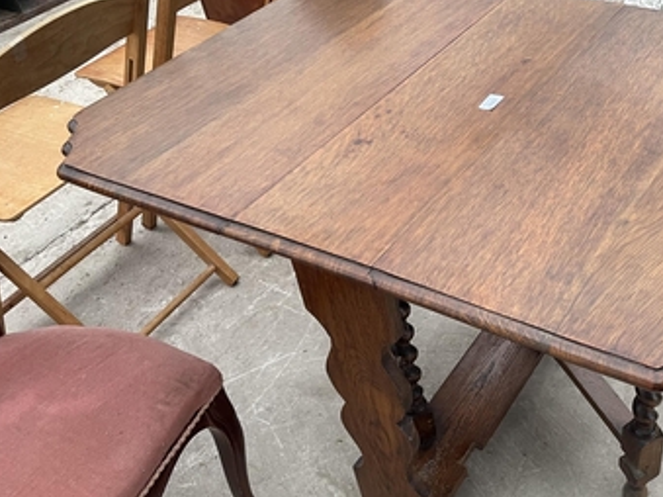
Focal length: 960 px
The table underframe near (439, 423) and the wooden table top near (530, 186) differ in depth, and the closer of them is the wooden table top.
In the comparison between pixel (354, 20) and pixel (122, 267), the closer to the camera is pixel (354, 20).
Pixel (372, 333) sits 1.30 metres from the camera.
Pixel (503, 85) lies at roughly 1.40 metres from the camera.
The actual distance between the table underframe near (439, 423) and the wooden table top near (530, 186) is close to 0.56 metres.
